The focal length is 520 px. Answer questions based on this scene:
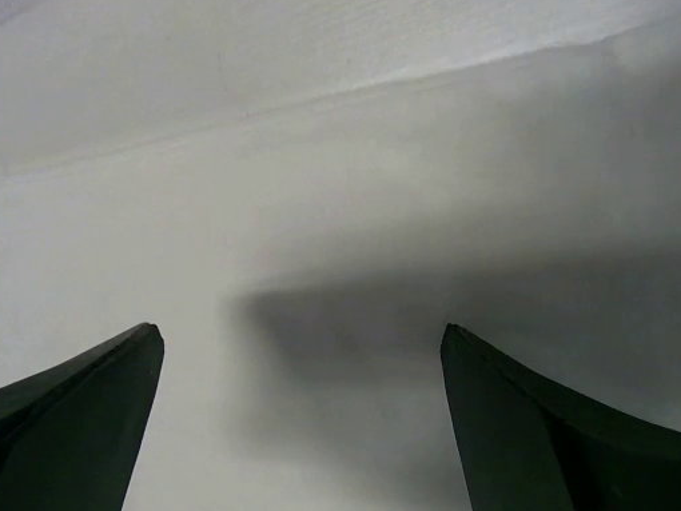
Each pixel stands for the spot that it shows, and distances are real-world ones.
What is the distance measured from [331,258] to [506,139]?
6.1 centimetres

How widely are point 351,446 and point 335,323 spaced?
4.3 cm

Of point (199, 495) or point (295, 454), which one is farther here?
point (199, 495)

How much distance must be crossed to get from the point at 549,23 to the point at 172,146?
0.393 ft

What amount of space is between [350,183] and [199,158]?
0.055m

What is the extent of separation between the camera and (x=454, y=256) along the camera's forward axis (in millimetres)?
148

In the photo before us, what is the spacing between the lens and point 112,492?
0.111m

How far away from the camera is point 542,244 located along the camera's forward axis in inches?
5.43

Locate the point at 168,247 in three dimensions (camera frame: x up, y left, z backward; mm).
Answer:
(3, 62, -187)

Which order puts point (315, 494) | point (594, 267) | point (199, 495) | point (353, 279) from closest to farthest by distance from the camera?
point (594, 267) < point (353, 279) < point (315, 494) < point (199, 495)

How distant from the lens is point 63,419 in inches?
3.55

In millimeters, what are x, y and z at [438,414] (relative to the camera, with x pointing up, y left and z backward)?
(-49, -30, -159)

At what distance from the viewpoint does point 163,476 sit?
21.2cm

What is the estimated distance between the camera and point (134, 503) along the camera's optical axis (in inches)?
8.79

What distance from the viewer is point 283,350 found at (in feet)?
0.579

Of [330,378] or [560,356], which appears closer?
[560,356]

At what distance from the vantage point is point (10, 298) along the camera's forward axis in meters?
0.230

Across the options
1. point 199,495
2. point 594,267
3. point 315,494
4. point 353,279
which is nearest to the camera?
point 594,267

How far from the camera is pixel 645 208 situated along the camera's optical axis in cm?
12.7

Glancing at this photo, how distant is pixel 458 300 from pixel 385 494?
7.3 cm

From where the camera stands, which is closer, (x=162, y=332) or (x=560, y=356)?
(x=560, y=356)

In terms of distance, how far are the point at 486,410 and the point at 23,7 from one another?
0.214 meters

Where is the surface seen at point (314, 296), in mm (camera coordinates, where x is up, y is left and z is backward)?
(-13, 8, -168)
